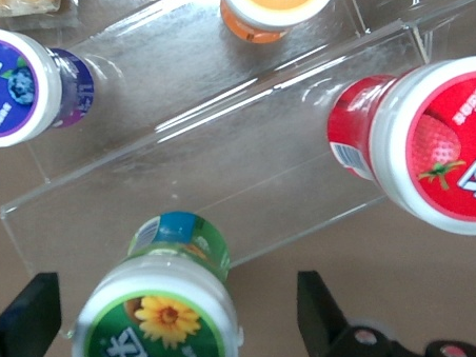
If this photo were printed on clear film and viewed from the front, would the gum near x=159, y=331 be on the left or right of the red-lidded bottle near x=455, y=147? left
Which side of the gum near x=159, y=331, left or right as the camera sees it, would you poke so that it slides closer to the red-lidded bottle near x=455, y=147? left
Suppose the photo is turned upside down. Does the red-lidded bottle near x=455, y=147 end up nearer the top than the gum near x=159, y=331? no
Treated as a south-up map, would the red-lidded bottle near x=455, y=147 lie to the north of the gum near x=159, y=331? no
